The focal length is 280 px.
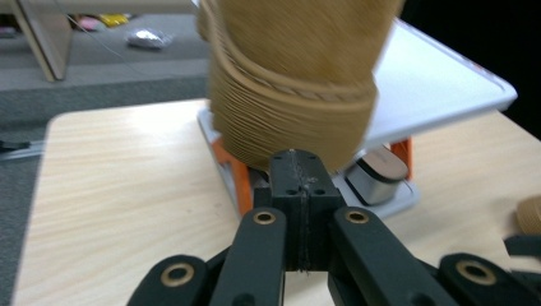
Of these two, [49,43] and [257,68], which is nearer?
[257,68]

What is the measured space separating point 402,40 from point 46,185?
43.3cm

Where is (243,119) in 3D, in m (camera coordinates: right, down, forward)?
(-0.016, -0.020, 0.163)

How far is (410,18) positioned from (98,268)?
1.407 metres

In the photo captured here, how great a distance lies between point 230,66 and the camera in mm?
154

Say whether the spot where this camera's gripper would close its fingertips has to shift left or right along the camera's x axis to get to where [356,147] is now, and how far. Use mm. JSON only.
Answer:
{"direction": "right", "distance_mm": 46}

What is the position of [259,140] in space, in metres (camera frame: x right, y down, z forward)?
(-0.006, -0.008, 0.168)

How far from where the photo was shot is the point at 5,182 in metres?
0.952

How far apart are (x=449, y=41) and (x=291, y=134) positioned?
1.251 metres

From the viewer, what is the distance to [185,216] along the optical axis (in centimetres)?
31.0

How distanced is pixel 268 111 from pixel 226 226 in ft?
0.640

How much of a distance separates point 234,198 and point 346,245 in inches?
10.67

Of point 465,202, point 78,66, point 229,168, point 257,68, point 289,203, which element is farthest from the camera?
point 78,66

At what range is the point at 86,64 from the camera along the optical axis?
1487mm

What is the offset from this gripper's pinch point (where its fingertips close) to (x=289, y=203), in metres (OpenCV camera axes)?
(-0.004, 0.007, -0.033)

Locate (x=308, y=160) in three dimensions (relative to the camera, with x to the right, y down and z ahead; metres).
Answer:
(0.015, 0.003, 0.109)

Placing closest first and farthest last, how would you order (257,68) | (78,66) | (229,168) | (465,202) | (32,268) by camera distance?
(257,68) → (32,268) → (229,168) → (465,202) → (78,66)

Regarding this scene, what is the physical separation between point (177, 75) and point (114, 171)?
1.338 m

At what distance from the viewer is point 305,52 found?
0.450 ft

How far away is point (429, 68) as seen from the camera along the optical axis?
270mm

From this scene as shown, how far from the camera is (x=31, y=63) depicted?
142.7 cm

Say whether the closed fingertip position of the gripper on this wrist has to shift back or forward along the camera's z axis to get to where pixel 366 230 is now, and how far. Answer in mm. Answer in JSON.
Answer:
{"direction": "back", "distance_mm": 47}

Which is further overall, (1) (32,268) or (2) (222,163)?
(2) (222,163)

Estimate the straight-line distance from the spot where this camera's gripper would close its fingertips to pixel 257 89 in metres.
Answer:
0.057

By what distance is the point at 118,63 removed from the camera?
60.78 inches

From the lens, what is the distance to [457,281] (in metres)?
0.054

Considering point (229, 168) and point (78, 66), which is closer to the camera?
point (229, 168)
